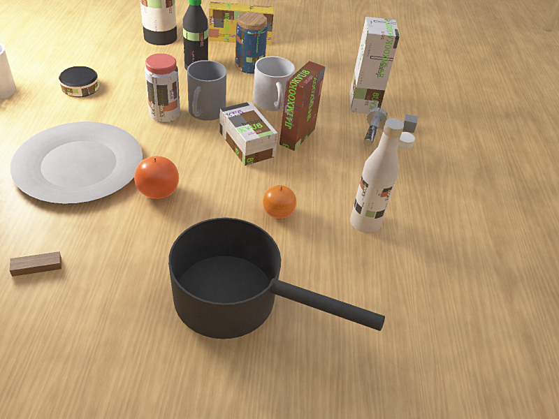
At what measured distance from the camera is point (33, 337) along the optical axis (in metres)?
0.80

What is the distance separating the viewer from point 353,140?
1.21 m

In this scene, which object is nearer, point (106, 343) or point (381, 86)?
point (106, 343)

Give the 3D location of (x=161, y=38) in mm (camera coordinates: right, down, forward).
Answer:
(-308, -449, 1411)

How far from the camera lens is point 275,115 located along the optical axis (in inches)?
49.25

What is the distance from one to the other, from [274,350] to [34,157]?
62.2 centimetres

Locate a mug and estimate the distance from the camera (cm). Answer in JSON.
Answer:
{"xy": [206, 91], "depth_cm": 115.9}

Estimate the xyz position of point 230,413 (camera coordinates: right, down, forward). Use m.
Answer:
(-0.068, 0.282, 0.748)

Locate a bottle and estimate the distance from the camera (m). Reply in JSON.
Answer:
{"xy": [377, 180], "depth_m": 0.920}

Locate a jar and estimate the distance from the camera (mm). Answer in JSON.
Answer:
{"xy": [250, 40], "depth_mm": 1298}

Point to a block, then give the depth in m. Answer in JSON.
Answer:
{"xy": [35, 263], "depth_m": 0.877}

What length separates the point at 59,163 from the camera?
3.500 ft

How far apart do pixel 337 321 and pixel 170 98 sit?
1.969ft

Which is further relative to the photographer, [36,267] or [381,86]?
[381,86]

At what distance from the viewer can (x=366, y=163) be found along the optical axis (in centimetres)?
93.2

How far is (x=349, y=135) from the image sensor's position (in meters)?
1.22

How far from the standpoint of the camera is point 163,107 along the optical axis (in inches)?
45.68

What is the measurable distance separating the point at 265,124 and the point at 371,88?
0.29 meters

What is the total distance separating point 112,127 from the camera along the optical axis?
1.14 meters

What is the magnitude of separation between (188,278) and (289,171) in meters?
0.34

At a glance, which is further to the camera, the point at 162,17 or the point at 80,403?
the point at 162,17
